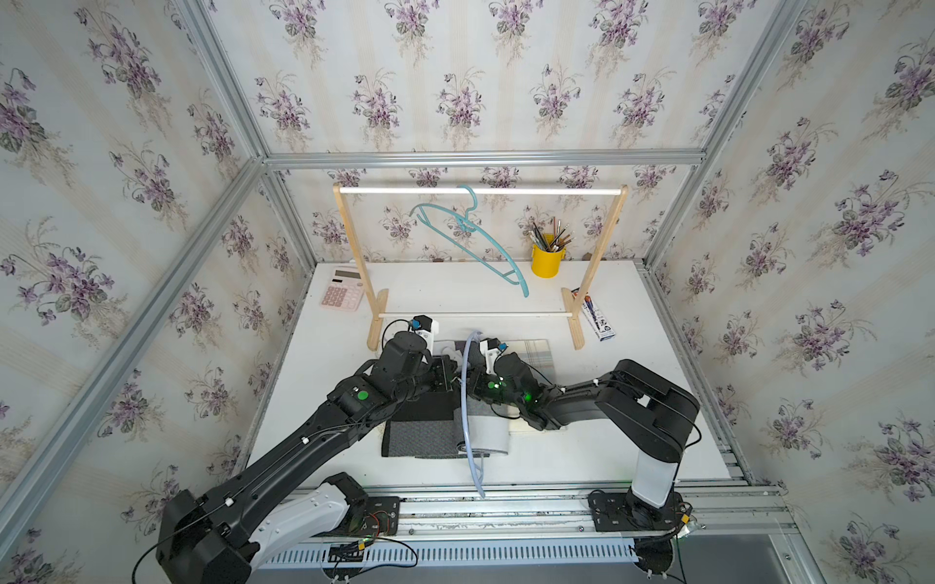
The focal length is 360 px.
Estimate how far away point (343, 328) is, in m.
1.07
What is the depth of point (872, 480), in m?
0.61
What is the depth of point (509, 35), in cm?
78.5
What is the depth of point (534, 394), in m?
0.73
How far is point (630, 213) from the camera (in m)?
1.14
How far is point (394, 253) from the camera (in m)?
1.25
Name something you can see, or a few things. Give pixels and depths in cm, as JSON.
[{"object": "teal clothes hanger", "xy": [506, 276], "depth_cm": 81.9}, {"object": "blue white pencil box", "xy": [603, 329], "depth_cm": 104.5}, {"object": "wooden clothes rack", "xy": [572, 304], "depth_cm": 110.4}, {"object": "pink calculator", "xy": [343, 289], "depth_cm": 112.9}, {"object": "pencils in cup", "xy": [560, 238], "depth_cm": 114.1}, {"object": "yellow pencil cup", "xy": [546, 264], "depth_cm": 116.7}]
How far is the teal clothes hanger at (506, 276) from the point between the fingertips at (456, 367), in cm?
23.4
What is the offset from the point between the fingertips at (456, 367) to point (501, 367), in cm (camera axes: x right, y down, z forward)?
9.4, -0.9, -4.3
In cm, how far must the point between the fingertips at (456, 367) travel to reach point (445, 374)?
10.9
